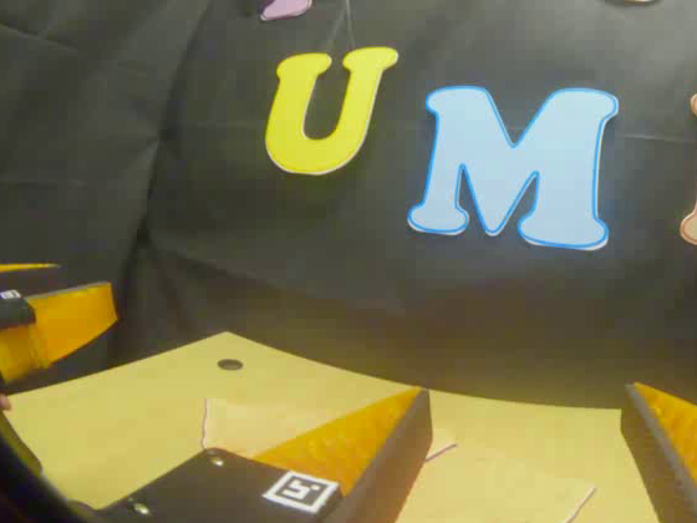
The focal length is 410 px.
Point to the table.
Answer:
(115, 422)

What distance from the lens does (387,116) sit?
716mm

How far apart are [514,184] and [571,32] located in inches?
13.54

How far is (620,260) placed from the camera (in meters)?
0.528

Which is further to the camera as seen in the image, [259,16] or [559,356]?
[259,16]

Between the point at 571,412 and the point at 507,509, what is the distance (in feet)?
1.005

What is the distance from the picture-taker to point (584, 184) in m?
0.534

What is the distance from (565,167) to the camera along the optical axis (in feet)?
1.797

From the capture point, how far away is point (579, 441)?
0.500 metres

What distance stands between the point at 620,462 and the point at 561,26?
33.34 inches

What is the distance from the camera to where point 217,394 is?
0.659 m

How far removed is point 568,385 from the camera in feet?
2.031

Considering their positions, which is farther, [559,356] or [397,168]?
[397,168]

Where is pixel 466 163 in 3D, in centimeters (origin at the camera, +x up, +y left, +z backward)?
(18.9, -19.5, -63.8)

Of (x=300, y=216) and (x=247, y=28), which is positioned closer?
(x=300, y=216)

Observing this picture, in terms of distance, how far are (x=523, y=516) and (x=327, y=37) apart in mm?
1052

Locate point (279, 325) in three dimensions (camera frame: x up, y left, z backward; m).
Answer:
(-0.157, 0.161, -0.871)

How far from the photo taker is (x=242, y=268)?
89.9cm
